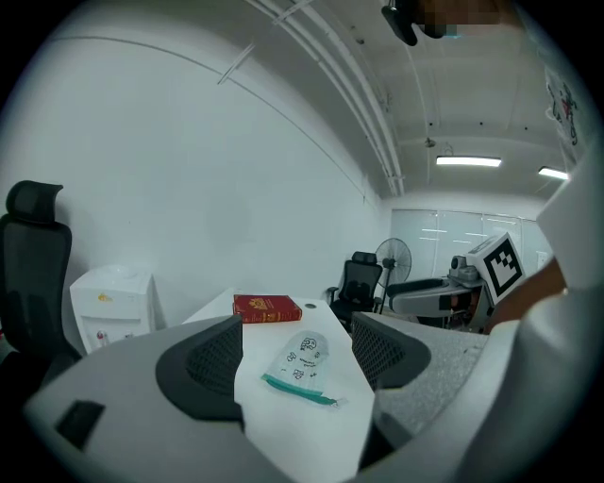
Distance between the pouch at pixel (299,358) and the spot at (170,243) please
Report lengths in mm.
798 mm
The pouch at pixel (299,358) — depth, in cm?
30.7 cm
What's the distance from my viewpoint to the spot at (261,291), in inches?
41.3 in
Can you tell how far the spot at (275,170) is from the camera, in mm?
1038 mm
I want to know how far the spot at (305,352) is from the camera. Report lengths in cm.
32.2 cm
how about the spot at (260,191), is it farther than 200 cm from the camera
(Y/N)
N
